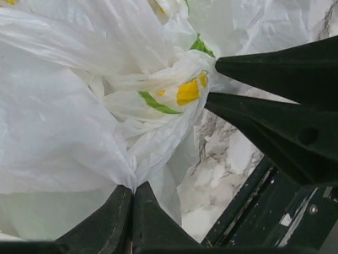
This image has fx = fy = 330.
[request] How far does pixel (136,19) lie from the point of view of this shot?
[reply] Roughly 127 millimetres
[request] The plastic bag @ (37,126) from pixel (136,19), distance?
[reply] Roughly 57 millimetres
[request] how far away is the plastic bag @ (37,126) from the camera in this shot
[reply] Roughly 131 millimetres
